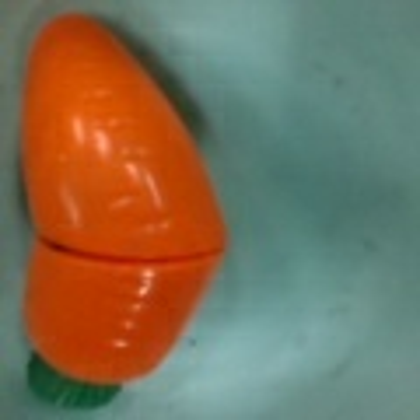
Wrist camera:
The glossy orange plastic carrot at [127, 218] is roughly 3cm across.
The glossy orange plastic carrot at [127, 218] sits 9cm from the camera.
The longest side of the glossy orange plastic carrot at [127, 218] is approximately 6cm.
